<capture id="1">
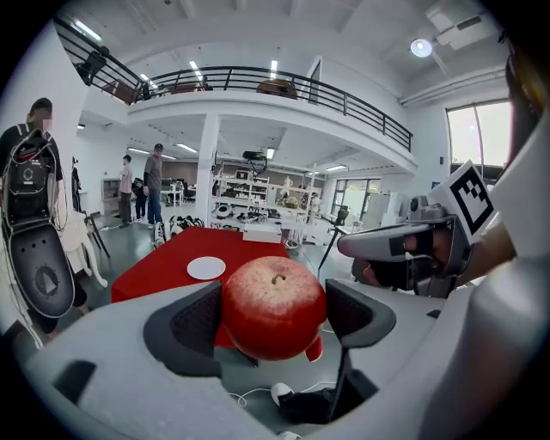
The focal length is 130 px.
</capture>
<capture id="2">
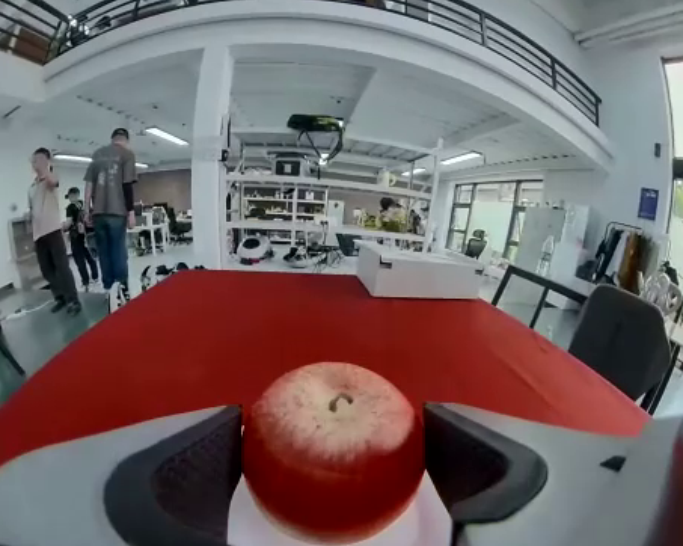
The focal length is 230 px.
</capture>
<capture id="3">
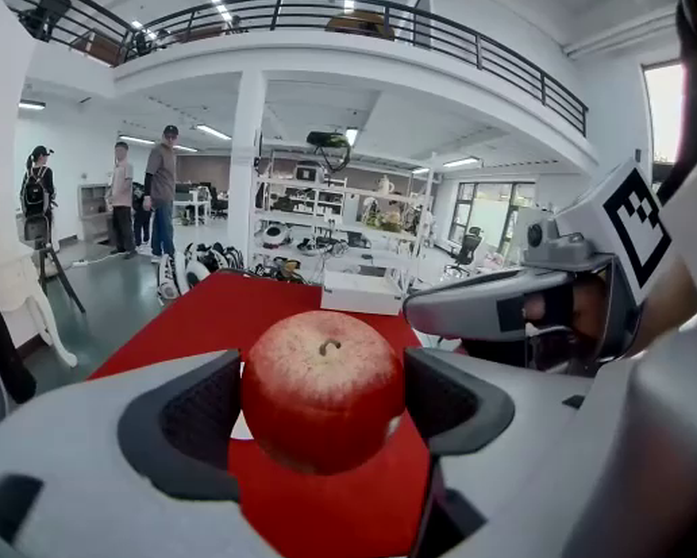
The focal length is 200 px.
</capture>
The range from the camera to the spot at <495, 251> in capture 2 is 5.30 m.
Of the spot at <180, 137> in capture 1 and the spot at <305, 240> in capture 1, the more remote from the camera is the spot at <180, 137> in capture 1.
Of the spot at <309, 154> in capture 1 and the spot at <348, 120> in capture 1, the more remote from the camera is the spot at <309, 154> in capture 1.
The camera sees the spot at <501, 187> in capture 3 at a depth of 4.61 m.
